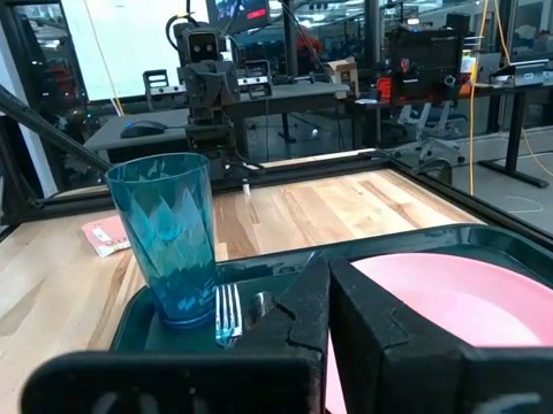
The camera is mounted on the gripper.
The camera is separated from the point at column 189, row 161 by 37.8 centimeters.
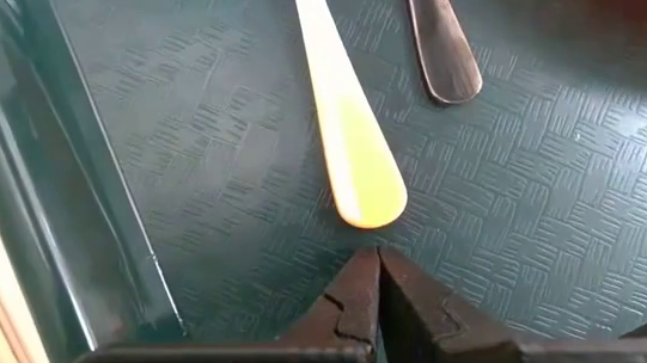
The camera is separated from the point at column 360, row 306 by 6.8 centimeters.
